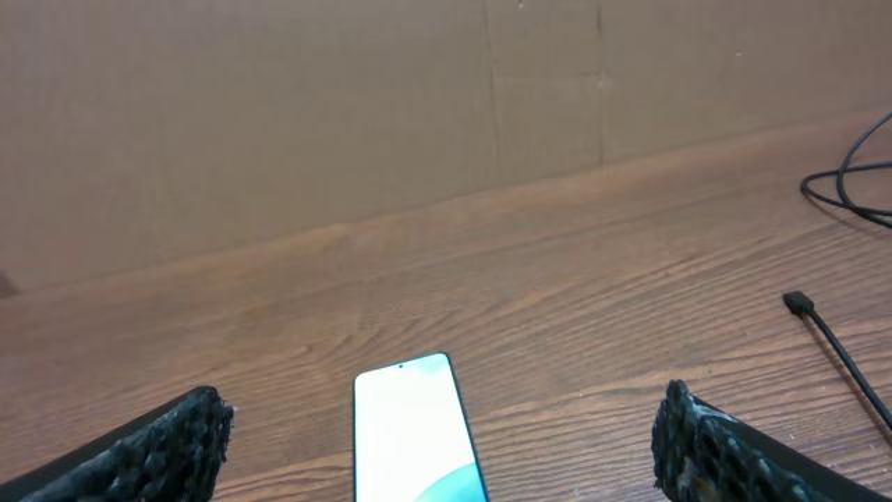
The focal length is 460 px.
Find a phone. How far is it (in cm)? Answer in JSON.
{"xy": [416, 466], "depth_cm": 26.7}
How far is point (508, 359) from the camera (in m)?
0.344
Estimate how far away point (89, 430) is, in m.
0.353
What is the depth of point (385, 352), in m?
0.375
